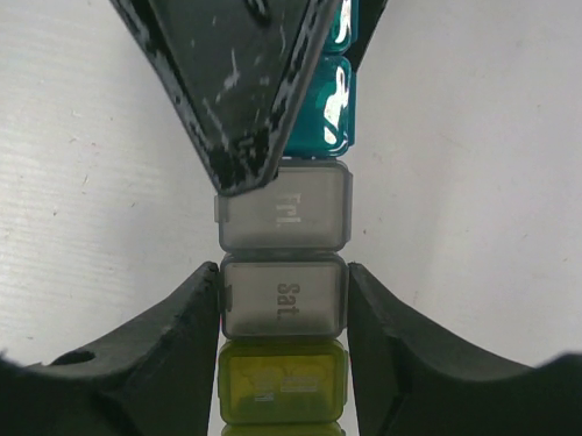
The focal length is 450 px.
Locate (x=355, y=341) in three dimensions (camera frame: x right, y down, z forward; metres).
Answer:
(0.018, 0.035, 0.127)

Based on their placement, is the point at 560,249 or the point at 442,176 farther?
the point at 560,249

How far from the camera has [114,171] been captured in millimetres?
222

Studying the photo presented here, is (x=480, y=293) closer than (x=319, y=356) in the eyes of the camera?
No

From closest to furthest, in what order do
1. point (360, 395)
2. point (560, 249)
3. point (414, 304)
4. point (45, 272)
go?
point (360, 395), point (45, 272), point (414, 304), point (560, 249)

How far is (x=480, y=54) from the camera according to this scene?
10.82 inches

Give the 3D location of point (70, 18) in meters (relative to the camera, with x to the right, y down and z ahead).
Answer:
(-0.106, -0.097, 0.216)

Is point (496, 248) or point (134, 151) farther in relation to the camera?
point (496, 248)

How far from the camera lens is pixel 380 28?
0.846 ft

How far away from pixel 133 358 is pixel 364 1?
0.455 ft

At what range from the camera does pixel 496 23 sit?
10.93 inches

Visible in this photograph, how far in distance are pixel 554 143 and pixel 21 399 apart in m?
0.322

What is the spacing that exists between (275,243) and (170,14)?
70mm

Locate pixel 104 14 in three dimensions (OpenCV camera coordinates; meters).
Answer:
(-0.091, -0.100, 0.220)

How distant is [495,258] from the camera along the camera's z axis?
0.278 meters

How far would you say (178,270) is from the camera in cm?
23.0

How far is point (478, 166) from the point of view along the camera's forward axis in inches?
10.82

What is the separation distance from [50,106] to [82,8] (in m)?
0.050

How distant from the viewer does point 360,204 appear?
0.255 m

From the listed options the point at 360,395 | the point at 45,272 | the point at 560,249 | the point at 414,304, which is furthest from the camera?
the point at 560,249

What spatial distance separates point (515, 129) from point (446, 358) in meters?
0.250

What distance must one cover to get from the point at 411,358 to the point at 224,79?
2.45 inches

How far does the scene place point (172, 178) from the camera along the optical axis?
0.751 feet
